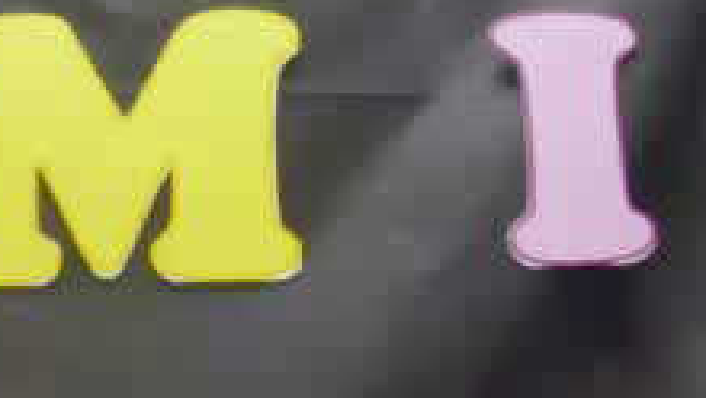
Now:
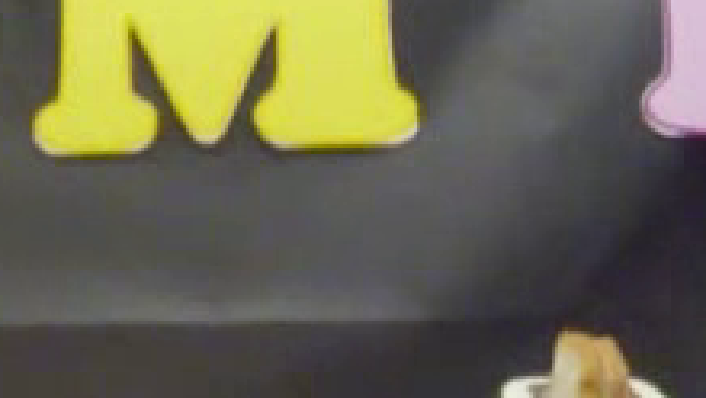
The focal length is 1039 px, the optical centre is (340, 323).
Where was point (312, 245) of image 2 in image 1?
[203, 373]
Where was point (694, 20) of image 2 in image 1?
[557, 159]
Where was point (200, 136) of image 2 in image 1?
[100, 271]
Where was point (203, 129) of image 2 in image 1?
[103, 266]
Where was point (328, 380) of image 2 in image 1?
out of view
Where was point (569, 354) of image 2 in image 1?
out of view
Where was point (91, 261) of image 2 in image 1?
out of view
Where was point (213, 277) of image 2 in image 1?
out of view
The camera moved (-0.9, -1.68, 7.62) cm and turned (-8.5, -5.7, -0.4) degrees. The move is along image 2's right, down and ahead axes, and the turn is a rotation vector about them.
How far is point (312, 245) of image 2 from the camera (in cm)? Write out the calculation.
Match in image 1: (203, 373)
Lens distortion: too large to triangulate
Depth by eye ~ 92.6 cm
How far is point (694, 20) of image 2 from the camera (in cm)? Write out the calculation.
Match in image 1: (557, 159)
Lens distortion: too large to triangulate
Depth by eye ~ 89.5 cm
